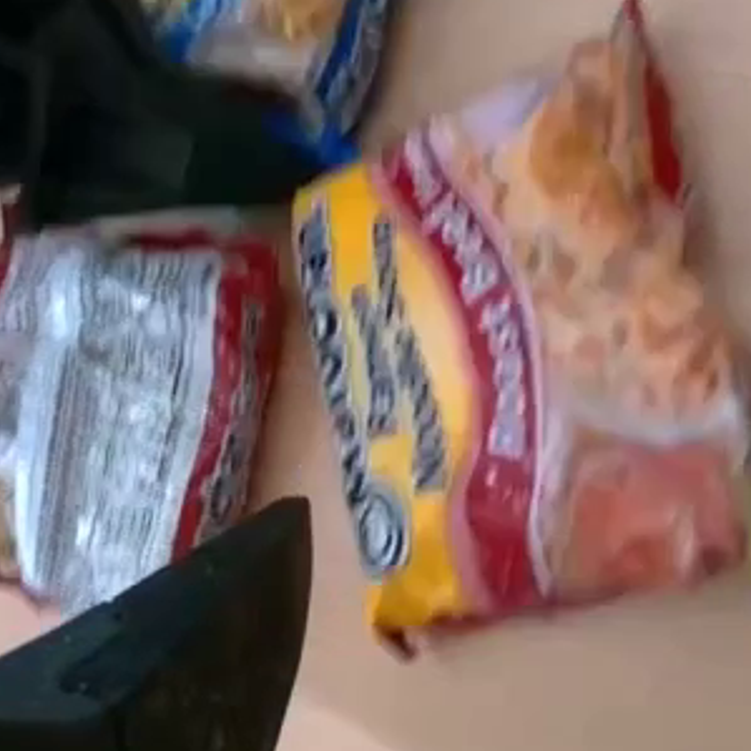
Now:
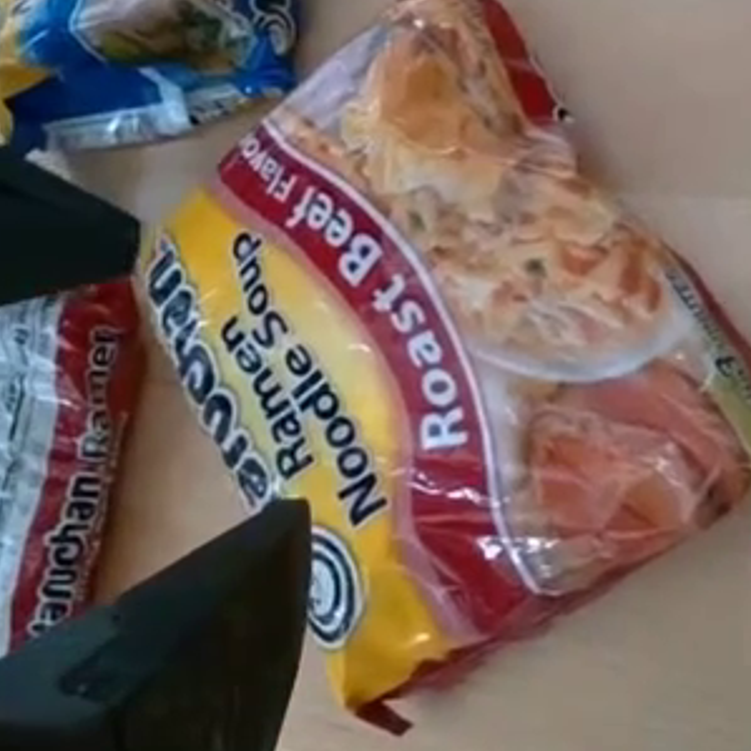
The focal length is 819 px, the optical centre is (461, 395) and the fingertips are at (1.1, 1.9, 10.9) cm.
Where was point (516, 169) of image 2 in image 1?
[630, 239]
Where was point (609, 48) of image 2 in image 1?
[744, 141]
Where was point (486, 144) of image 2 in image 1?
[611, 210]
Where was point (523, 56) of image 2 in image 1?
[666, 134]
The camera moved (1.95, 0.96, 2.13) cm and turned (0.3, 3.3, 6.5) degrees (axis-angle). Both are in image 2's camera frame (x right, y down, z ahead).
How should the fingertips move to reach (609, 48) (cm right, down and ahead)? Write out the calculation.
In image 1: (744, 141)
Lens distortion: small
Without the rotation = (744, 141) rotated by (-0.3, -3.3, -6.5) degrees = (662, 123)
Shift in y = 123 − 48 = 75 px
Pixels from centre = 123 − 395 = -272 px
Depth = (focal length × move down − pixels from centre × move ahead) ÷ shift = (819 × 0.96 − (-272) × 2.13) ÷ 75 = (786.24 − (-579.36)) ÷ 75 = 1365.6 ÷ 75 = 18.2 cm
Right of the camera = (x − centre x) × depth ÷ focal length = (609 − 461) × 18.2 ÷ 819 = 3.3 cm
Down from the camera = (y − centre y) × depth ÷ focal length = (48 − 395) × 18.2 ÷ 819 = -7.7 cm
From the fingertips = (right, down, depth) − fingertips = (3.3, -7.7, 18.2) − (1.1, 1.9, 10.9) = (2.2, -9.6, 7.3) cm
Would closing now pinch that exact spot? no
